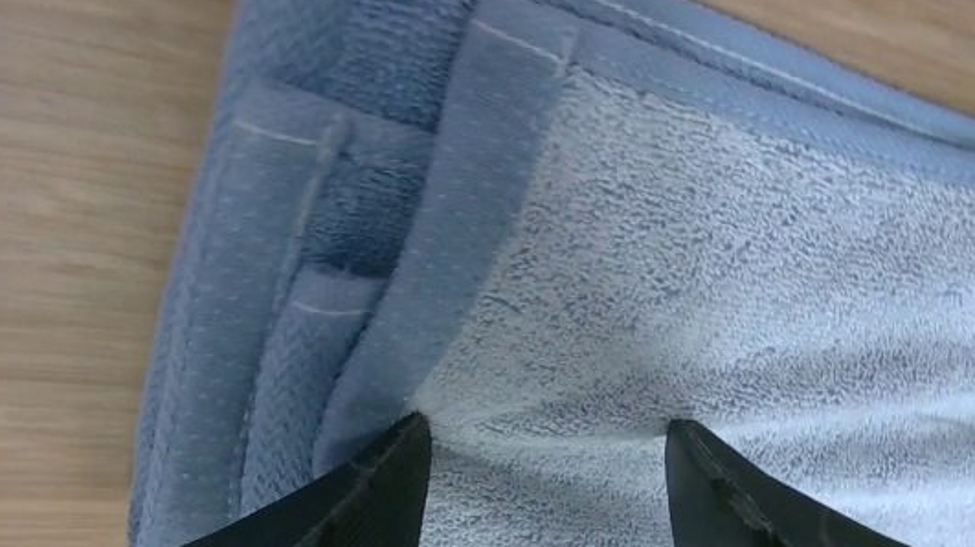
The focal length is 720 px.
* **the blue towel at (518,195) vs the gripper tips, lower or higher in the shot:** higher
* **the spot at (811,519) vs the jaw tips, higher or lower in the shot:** lower
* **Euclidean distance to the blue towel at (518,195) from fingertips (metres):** 0.052
